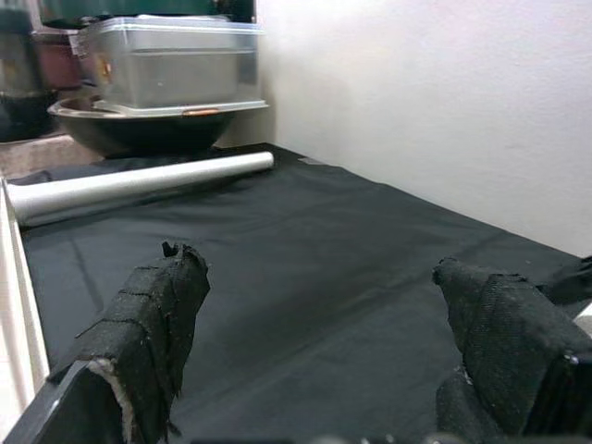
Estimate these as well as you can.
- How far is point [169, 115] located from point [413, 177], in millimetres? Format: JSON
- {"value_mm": 476}
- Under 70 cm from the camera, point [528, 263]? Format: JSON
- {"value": true}
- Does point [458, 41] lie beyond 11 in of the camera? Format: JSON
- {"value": true}
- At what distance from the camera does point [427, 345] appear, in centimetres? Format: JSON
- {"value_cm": 30.3}
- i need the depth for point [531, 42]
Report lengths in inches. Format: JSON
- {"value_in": 18.3}
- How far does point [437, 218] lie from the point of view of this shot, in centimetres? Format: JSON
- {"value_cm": 54.9}
